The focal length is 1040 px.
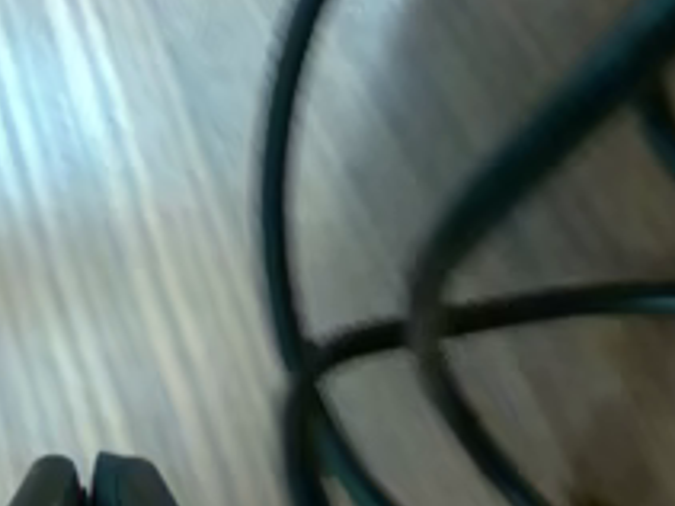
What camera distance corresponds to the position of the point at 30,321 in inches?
10.31

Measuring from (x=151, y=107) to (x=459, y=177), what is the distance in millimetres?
80

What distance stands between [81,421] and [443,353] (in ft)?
0.30

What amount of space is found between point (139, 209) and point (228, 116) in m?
0.03

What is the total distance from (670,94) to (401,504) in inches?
3.64

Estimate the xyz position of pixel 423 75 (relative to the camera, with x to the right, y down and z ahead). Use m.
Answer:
(0.017, -0.038, 0.226)

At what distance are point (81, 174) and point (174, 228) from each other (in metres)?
0.03

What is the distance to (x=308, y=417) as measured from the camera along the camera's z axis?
0.736ft

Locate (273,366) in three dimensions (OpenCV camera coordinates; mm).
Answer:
(-15, 24, 232)

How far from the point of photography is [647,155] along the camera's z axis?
0.677 ft

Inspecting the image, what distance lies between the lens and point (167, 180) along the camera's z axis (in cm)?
25.0

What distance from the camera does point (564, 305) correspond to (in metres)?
0.21

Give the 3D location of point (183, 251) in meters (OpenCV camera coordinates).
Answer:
(-0.036, 0.000, 0.245)

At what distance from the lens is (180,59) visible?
9.93 inches

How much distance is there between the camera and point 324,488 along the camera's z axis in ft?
0.73

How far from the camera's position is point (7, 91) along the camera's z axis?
0.904 ft

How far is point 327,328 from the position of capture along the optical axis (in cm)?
22.8
